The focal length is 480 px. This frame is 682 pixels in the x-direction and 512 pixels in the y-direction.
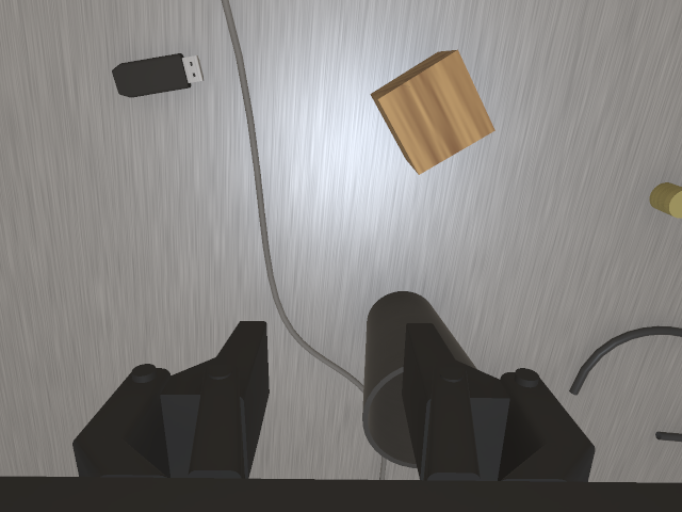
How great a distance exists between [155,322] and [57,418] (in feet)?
0.40

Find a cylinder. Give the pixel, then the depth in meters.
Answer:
(667, 198), 0.312 meters

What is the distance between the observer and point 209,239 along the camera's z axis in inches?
13.01

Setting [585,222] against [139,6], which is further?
[585,222]

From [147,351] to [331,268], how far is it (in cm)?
15.3

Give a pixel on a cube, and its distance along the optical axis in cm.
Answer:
[433,110], 25.8 cm

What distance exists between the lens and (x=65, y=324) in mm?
351

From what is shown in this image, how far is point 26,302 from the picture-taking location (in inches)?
13.51

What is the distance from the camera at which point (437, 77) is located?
0.25 metres

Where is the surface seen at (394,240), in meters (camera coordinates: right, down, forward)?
(0.037, -0.011, 0.335)

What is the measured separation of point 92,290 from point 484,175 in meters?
0.28

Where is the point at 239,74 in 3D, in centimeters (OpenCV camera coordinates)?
(-6.1, -10.8, 28.9)

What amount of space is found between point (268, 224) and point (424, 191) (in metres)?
0.11

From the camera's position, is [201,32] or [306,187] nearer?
[201,32]

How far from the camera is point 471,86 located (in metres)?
0.25

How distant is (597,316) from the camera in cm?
36.3

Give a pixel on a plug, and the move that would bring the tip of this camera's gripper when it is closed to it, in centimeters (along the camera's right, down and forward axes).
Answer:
[157,75], offset (-10.6, -13.3, 15.6)

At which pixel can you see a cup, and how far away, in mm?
[389, 364], 260 mm

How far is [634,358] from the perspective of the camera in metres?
0.38

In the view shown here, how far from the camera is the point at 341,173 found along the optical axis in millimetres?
316

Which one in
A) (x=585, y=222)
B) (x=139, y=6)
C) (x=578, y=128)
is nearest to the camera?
(x=139, y=6)
